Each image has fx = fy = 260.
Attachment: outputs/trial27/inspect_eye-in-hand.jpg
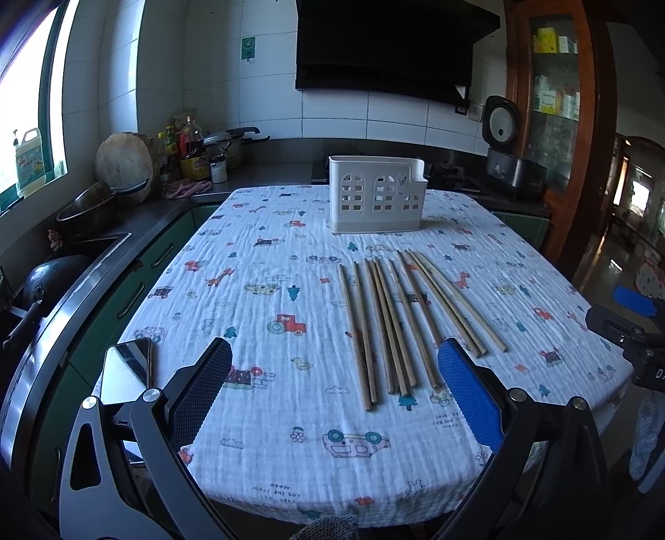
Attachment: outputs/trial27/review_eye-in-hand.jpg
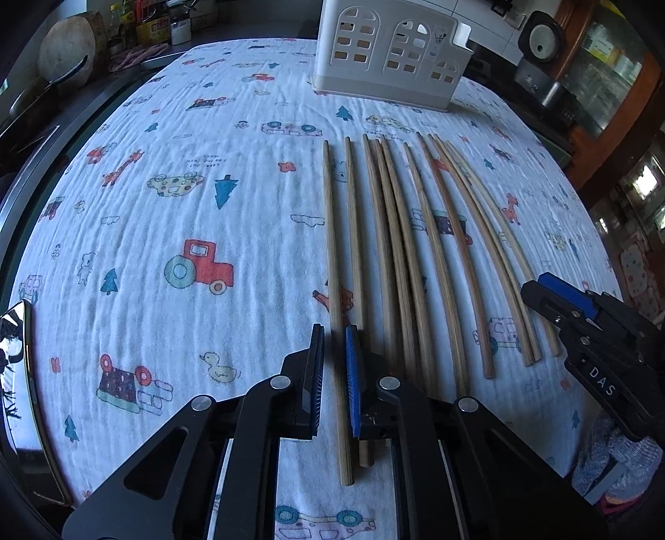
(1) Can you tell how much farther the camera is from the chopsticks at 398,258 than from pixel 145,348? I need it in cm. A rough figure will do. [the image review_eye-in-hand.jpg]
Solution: 5
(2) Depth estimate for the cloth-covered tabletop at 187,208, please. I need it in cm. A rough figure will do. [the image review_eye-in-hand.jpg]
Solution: 15
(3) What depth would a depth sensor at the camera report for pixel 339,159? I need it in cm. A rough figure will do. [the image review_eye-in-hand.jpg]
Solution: 20
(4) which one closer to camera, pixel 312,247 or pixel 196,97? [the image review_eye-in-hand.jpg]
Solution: pixel 312,247
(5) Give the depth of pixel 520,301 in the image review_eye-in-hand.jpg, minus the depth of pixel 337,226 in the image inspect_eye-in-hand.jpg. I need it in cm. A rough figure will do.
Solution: -34
